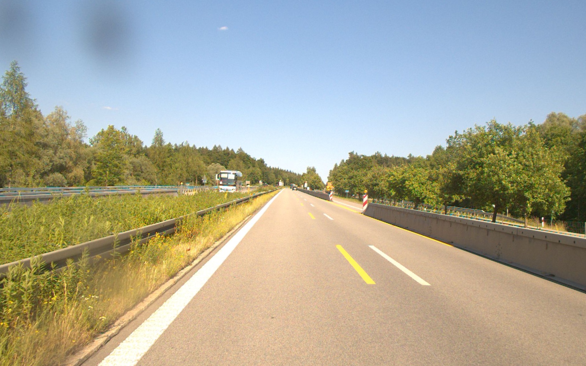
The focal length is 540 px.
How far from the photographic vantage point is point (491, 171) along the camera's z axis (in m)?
27.9

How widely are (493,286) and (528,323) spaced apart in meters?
2.53

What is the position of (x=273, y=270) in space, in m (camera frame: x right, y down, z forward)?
(-0.36, 1.57, 10.06)

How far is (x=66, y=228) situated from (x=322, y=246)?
8.61 m

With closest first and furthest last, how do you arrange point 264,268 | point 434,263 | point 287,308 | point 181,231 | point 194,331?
point 194,331, point 287,308, point 264,268, point 434,263, point 181,231

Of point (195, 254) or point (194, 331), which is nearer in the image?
point (194, 331)

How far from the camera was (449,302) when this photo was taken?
7357mm

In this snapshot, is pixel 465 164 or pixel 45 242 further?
pixel 465 164

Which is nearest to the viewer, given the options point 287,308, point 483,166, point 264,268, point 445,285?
point 287,308

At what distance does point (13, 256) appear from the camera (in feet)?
17.0

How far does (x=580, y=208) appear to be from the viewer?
73.1m

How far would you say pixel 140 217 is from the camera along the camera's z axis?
9876 mm

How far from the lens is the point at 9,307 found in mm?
4349

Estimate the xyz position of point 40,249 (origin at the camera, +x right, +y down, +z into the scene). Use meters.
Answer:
(-2.61, 0.66, 5.60)

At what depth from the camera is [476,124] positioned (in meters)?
31.8

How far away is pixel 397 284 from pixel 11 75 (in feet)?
132

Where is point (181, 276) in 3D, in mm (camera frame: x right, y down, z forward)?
(-1851, 1485, 8961)

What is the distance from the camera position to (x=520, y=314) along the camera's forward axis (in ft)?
22.0

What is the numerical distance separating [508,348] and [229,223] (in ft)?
42.7

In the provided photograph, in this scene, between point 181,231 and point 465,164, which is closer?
point 181,231

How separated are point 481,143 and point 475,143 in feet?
1.64

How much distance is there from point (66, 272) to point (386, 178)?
57.9m

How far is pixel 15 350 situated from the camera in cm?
409
